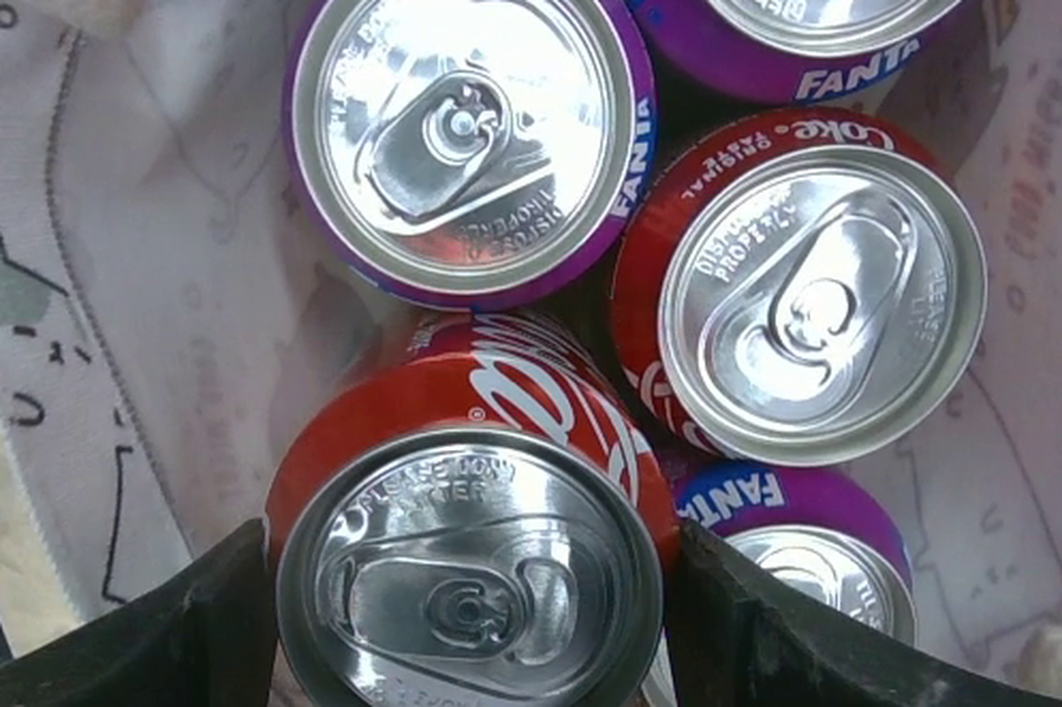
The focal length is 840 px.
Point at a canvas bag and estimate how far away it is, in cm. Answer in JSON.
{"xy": [154, 315], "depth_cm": 14.4}
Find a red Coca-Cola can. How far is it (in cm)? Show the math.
Position in the image: (800, 293)
Edge pixels: (620, 252), (981, 318)
Span in pixels = √((981 - 620)² + (318 - 252)²) = 367 px
Actual span ≈ 6.2 cm
Depth = focal length × actual span / span in pixels = 840 × 6.2 / 367 = 14.2 cm
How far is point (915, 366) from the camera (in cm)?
14.3
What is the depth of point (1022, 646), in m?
0.148
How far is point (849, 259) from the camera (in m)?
0.135
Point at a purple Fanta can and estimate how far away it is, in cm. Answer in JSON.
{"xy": [776, 11], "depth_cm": 12.5}
